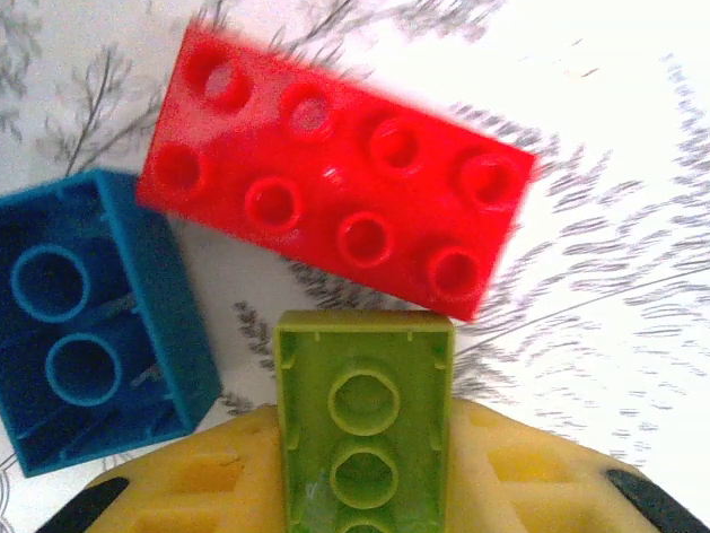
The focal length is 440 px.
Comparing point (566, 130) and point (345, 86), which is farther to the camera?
point (566, 130)

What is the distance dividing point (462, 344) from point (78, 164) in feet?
0.30

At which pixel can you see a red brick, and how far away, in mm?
(336, 209), 74 mm

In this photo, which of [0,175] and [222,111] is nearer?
[222,111]

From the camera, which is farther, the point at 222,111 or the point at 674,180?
the point at 674,180

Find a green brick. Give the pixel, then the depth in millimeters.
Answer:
(365, 412), 82 millimeters

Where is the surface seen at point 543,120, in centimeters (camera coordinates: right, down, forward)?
(4.0, -3.1, 9.1)

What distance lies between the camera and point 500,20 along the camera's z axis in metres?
0.09

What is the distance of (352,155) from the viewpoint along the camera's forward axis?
73 millimetres

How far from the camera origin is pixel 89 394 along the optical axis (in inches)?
3.19

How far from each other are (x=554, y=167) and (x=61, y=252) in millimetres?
97

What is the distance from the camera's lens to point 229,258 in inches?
3.76

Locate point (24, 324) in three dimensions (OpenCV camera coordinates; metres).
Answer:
(-0.064, 0.011, 0.084)

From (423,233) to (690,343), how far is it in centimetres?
7.2

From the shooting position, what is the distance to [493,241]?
0.07 m

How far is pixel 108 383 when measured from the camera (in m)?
0.08

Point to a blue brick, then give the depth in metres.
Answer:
(88, 321), 0.090 metres

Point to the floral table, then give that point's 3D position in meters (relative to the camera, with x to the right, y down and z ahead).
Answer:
[624, 197], at (0.058, -0.015, 0.094)

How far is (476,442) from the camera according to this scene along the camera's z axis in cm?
7.2

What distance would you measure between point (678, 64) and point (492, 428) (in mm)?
83

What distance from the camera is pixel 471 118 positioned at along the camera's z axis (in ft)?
0.30
